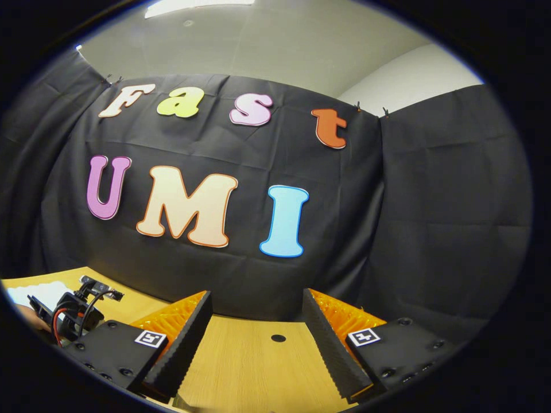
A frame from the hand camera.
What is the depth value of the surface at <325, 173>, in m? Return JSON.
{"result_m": 0.787}
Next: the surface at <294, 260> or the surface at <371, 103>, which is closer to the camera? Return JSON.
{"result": "surface at <294, 260>"}
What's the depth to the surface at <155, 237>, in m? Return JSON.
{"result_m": 0.567}
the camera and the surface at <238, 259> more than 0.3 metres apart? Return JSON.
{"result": true}
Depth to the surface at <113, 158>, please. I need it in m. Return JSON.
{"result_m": 0.543}
